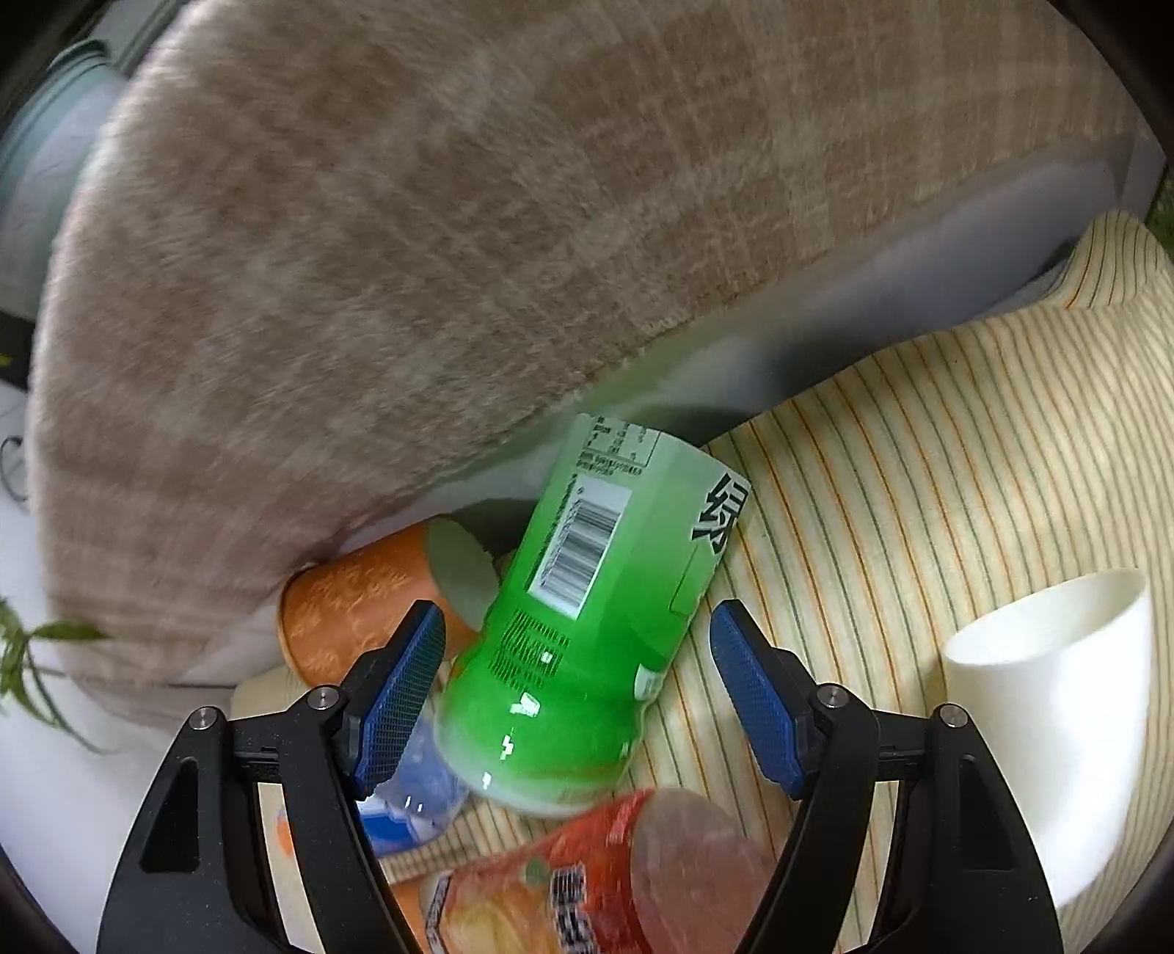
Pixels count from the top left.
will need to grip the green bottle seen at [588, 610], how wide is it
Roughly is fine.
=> about 6 cm
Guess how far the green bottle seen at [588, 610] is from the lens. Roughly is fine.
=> about 12 cm
